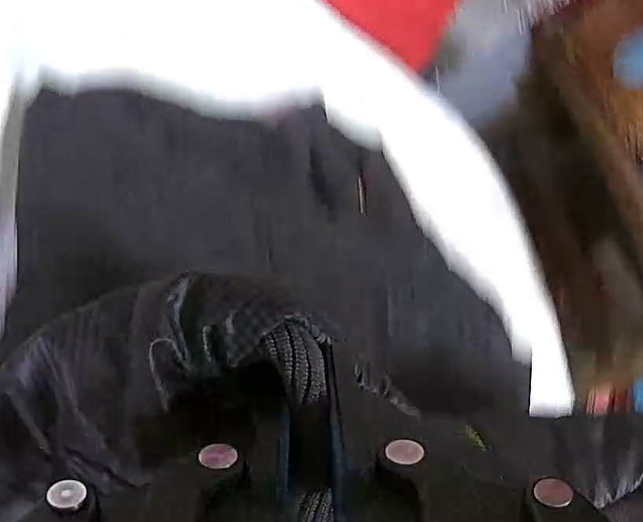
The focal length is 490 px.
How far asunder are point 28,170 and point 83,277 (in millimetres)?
69

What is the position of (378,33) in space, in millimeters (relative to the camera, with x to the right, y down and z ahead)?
(103, -398, 782)

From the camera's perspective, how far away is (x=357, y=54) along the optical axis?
2.266 feet

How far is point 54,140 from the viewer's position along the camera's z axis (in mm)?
224

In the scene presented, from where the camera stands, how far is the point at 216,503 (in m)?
0.07

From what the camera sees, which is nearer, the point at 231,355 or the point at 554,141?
the point at 231,355

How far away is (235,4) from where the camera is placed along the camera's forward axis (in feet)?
1.60

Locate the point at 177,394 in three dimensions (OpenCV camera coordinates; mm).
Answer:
(-35, 33, 112)

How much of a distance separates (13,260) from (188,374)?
0.16m

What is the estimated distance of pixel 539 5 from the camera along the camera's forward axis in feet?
3.06

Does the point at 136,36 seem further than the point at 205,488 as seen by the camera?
Yes

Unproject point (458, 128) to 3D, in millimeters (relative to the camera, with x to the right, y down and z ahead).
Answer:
(271, -256, 899)

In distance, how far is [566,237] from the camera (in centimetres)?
106.6

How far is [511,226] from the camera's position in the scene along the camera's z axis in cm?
85.4

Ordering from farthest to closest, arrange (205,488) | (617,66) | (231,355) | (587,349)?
(587,349) → (617,66) → (231,355) → (205,488)

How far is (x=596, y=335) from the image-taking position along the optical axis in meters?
0.91

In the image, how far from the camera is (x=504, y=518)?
0.07 metres

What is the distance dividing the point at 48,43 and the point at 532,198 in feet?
3.86

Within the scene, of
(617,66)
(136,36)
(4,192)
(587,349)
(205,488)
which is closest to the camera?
(205,488)

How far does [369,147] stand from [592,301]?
29.26 inches

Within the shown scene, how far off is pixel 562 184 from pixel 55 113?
3.950 ft

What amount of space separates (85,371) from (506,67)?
1.25 metres
